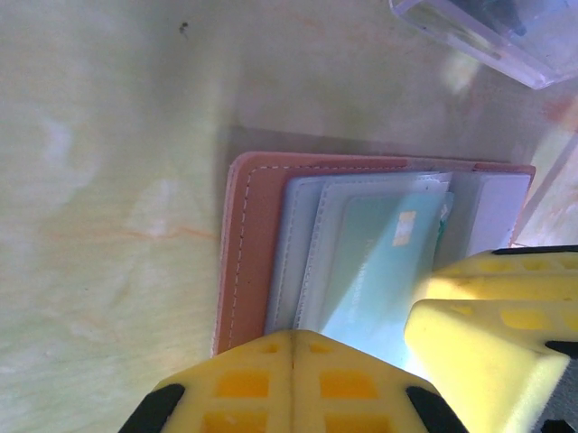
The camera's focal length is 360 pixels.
> I wonder if pixel <521, 169> is further away from the camera than pixel <401, 396>.
yep
> Is the gap between the camera and pixel <146, 96> smaller than 10cm?
yep
> Estimate the distance between the camera and pixel <458, 132>. [centimeters] Round it.
13cm
